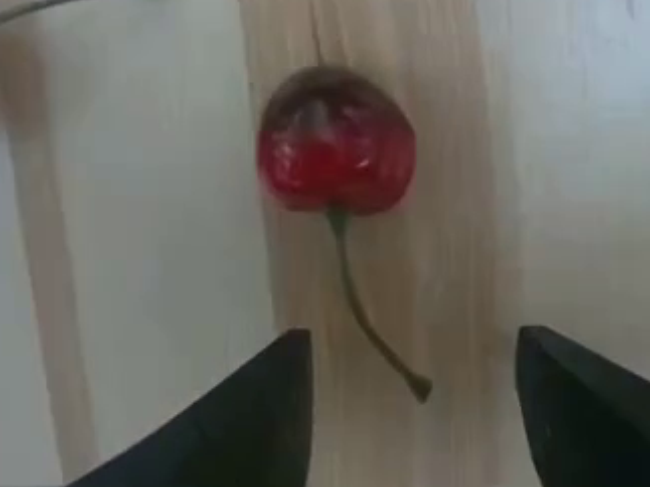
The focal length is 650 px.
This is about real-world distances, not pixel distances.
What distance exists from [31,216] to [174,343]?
0.034 metres

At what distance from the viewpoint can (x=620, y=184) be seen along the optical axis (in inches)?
4.13

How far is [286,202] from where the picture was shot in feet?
0.322

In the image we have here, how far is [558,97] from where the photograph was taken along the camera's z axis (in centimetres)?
10.4

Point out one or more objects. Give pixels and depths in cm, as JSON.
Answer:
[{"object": "red cherry", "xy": [337, 145], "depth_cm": 9.2}]

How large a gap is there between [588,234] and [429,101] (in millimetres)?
34

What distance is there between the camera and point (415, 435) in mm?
115

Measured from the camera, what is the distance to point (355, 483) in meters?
0.118

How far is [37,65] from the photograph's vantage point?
0.113 meters

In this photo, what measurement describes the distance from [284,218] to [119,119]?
33 mm

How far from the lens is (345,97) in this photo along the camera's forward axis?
0.095 m

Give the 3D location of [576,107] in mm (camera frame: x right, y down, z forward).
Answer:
(41, -22, 104)

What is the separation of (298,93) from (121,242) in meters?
0.043

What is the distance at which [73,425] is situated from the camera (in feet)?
0.402

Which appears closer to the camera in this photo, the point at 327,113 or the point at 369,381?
the point at 327,113

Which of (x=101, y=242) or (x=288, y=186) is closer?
(x=288, y=186)

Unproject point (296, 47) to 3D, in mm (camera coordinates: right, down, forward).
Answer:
(-5, -32, 108)
